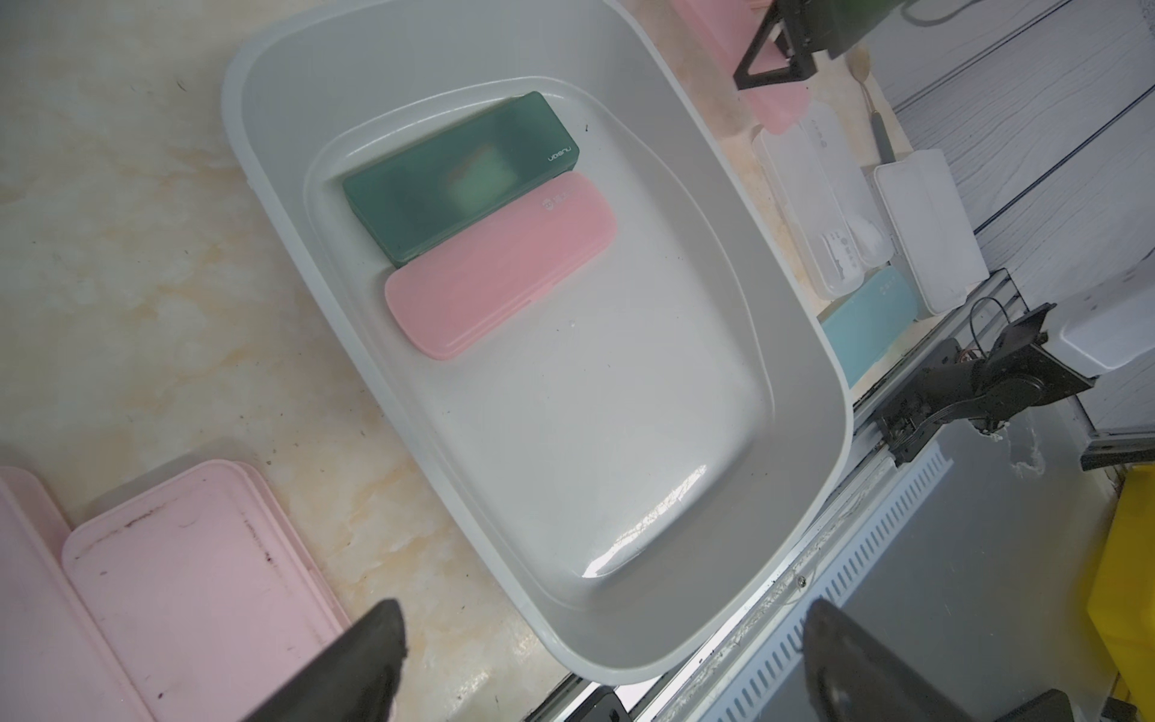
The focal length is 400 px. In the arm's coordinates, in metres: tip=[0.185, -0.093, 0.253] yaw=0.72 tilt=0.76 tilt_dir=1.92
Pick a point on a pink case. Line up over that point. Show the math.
Pink case: at (463, 287)
Where the gripper would land: (491, 521)
Error right in the picture ≈ -0.032 m
Error up in the picture ≈ 0.167 m
Picture right, in the arm's axes = (cos(yaw), sin(yaw)) = (cos(0.72), sin(0.72)) = (0.752, 0.659)
Picture up, in the arm's axes = (-sin(yaw), cos(yaw)) = (-0.659, 0.752)
Move = error right · picture right + error up · picture up = -0.032 · (0.752, 0.659) + 0.167 · (-0.659, 0.752) = (-0.134, 0.104) m
Goal = tip + move = (0.185, -0.093) + (-0.134, 0.104) = (0.051, 0.011) m
Length of the move = √((-0.134)² + 0.104²) = 0.170 m
Lined up before moving (within 0.02 m)? 0.170 ≥ 0.02, so no
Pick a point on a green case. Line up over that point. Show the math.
Green case: at (427, 191)
Where the gripper would land: (491, 521)
Error right in the picture ≈ -0.064 m
Error up in the picture ≈ 0.236 m
Picture right, in the arm's axes = (cos(yaw), sin(yaw)) = (cos(0.72), sin(0.72)) = (0.752, 0.659)
Picture up, in the arm's axes = (-sin(yaw), cos(yaw)) = (-0.659, 0.752)
Move = error right · picture right + error up · picture up = -0.064 · (0.752, 0.659) + 0.236 · (-0.659, 0.752) = (-0.204, 0.135) m
Goal = tip + move = (0.185, -0.093) + (-0.204, 0.135) = (-0.019, 0.042) m
Length of the move = √((-0.204)² + 0.135²) = 0.245 m
Lined up before moving (within 0.02 m)? 0.245 ≥ 0.02, so no
